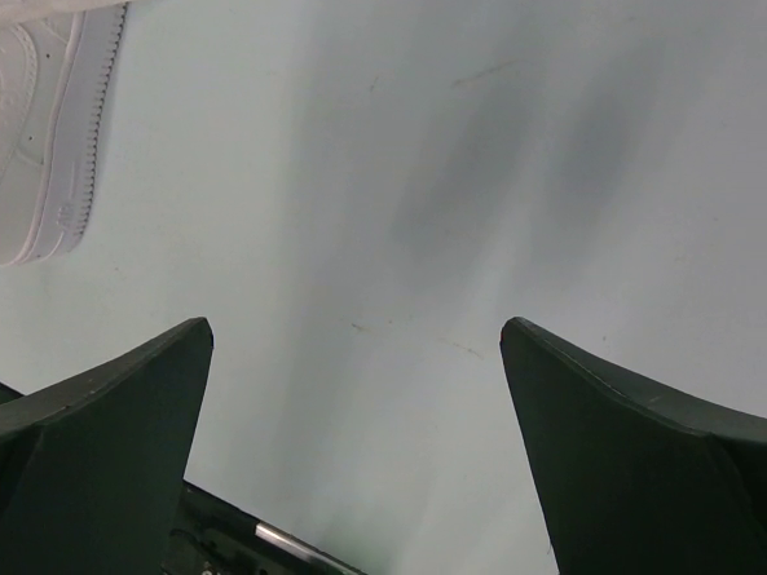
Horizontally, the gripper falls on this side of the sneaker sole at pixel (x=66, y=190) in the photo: right
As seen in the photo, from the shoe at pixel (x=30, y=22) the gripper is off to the right.
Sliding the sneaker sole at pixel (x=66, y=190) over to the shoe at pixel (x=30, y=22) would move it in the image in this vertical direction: up.
